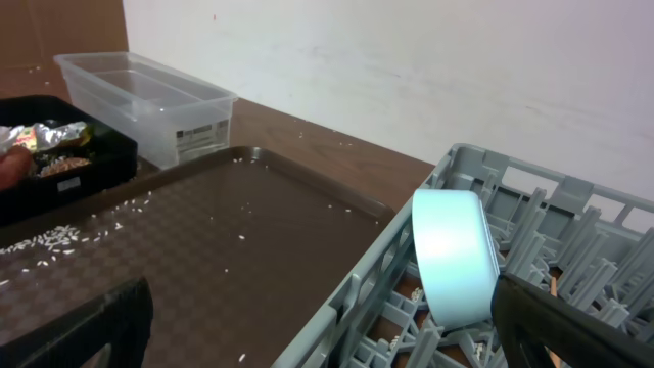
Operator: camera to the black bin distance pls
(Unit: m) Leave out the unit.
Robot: 0.353
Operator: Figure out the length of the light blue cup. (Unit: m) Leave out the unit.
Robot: 0.099
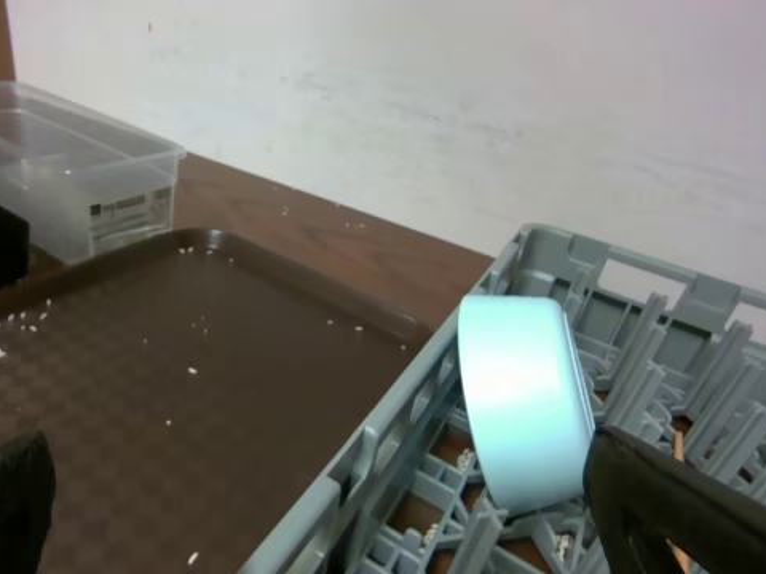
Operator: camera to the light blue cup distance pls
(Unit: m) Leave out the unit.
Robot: 0.230
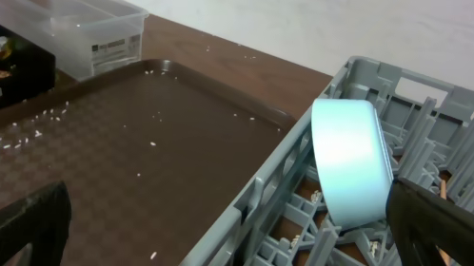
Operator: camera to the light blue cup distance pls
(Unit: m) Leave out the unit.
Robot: 0.230
